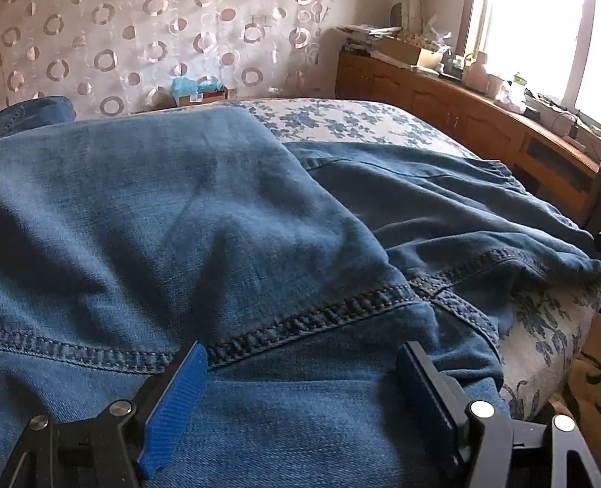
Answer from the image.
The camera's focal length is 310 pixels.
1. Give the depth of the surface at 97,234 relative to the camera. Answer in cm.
Roughly 12.0 centimetres.
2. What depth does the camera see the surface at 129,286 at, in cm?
It's roughly 11.7 centimetres from the lens.
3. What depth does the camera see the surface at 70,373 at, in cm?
8.4 centimetres.
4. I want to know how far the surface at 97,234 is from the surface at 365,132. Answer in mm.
Around 336 millimetres.
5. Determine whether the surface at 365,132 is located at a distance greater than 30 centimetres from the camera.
Yes
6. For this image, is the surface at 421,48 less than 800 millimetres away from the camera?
No
